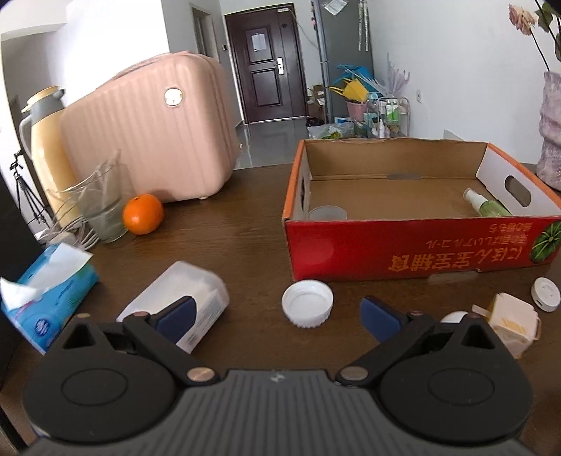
(1) The white round lid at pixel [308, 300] stays put; if you carried the pink suitcase at pixel [164, 111] there, would you move it right or left across the image?
Solution: right
(2) What horizontal direction, left or right, takes the pink suitcase at pixel [164, 111] to the cardboard box at pixel [412, 223] in this picture?
Solution: right
(3) Would you say the white round lid is wider than 3 centimetres?
Solution: yep
